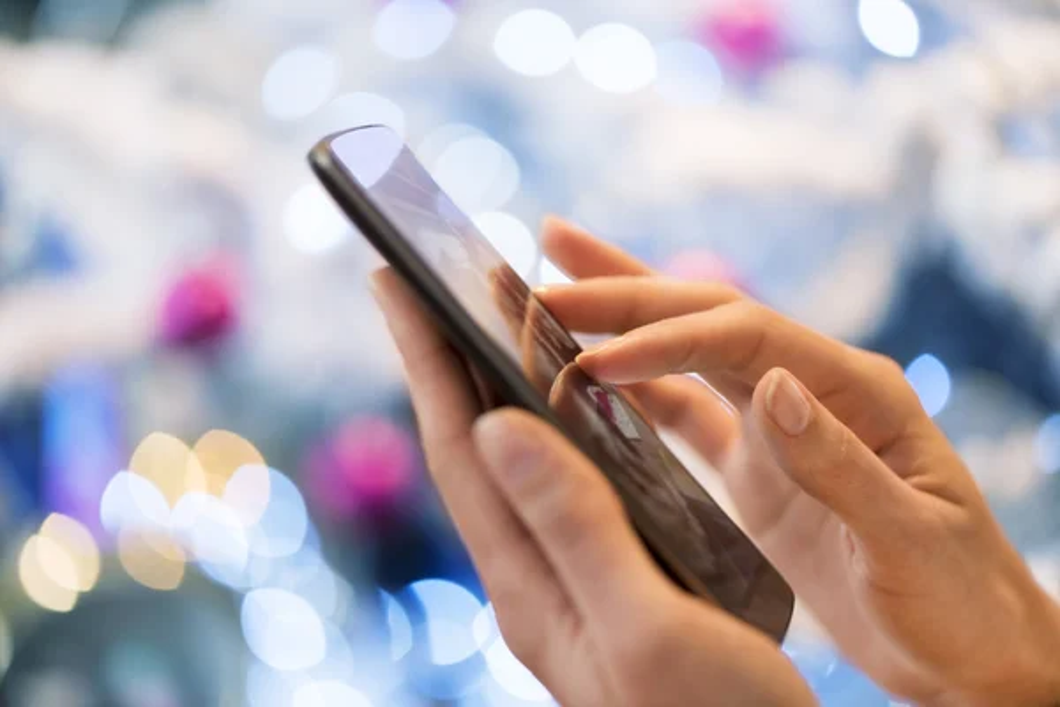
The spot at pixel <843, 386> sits 0.38 m from the camera.
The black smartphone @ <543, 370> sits 0.29 m from the camera.
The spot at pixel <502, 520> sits 0.28 m from the camera.
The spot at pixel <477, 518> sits 0.29 m from the camera.
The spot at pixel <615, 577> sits 0.26 m from the camera.
